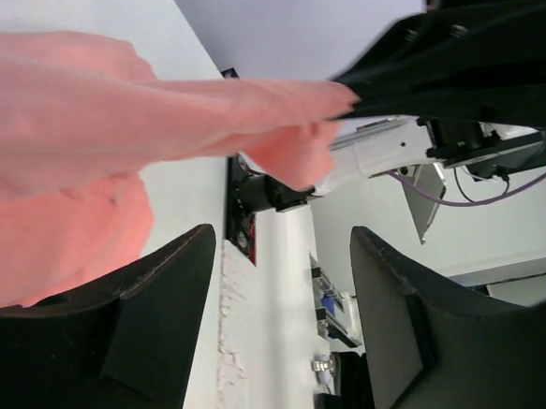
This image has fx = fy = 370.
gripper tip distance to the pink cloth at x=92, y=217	7.0 inches
